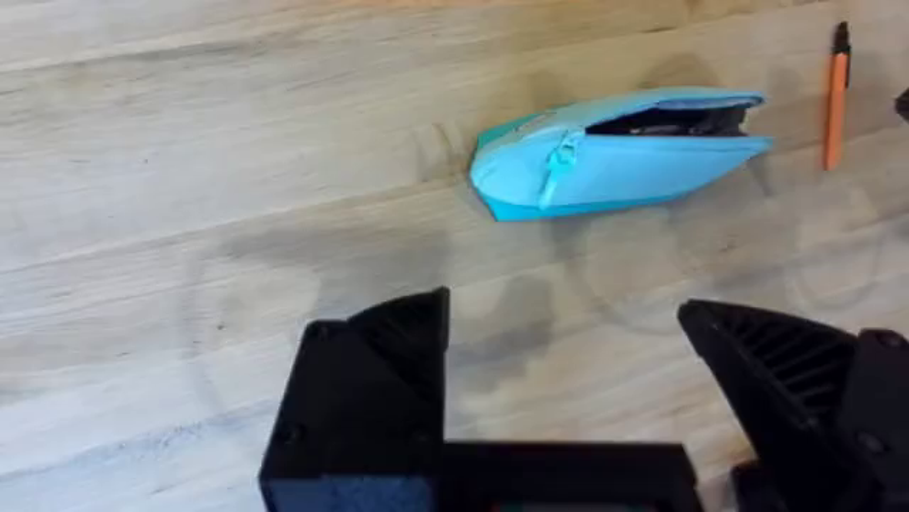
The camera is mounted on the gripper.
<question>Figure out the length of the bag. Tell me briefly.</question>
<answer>Roughly 21.9 centimeters at its longest.</answer>
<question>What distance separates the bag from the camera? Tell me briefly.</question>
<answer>Around 35.8 centimeters.</answer>
